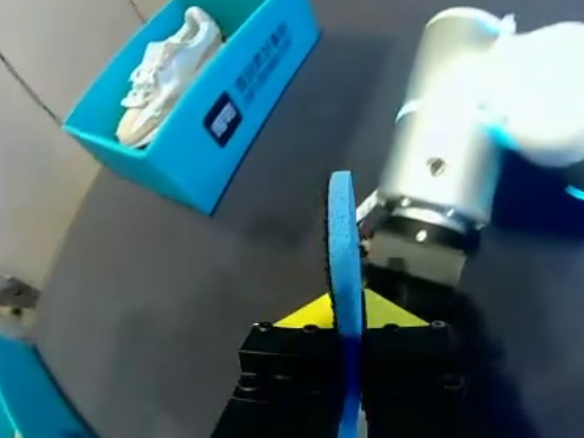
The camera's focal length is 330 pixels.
The front-to-back separation from the point at (401, 229) back to the point at (463, 278) is 6.5 cm.
The front-to-back separation from the point at (496, 68) back to the point at (451, 308) is 11.1 cm.
The front-to-back separation from the point at (479, 148) back to the point at (262, 317) is 15.1 cm.
The camera's distance to the point at (539, 51) comes out to 14.6 cm.
The estimated distance from the point at (451, 308) to the point at (262, 317) is 19.7 cm.
